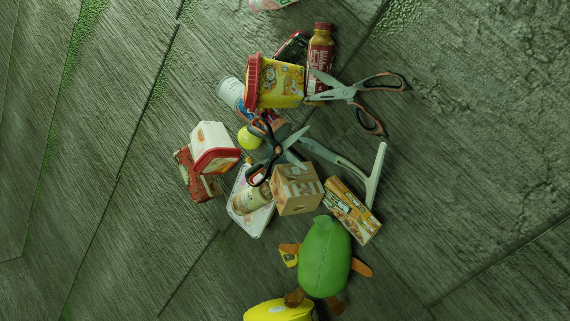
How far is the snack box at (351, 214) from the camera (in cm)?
90.3
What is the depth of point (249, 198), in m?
0.98
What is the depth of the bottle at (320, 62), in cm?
89.0
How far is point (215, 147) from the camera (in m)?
1.07
